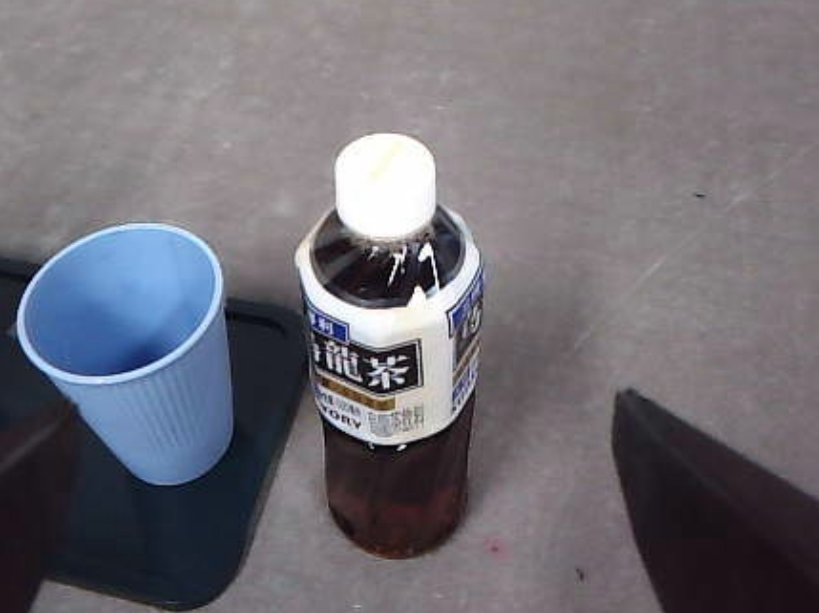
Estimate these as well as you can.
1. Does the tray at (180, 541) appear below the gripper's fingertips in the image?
yes
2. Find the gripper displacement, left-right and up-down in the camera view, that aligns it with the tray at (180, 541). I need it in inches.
left by 2.9 inches, then down by 7.9 inches
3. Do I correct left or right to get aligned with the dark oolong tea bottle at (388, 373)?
right
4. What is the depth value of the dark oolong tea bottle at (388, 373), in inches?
11.0 inches
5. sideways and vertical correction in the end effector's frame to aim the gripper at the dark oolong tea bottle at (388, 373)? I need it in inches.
right by 0.5 inches, then down by 3.0 inches
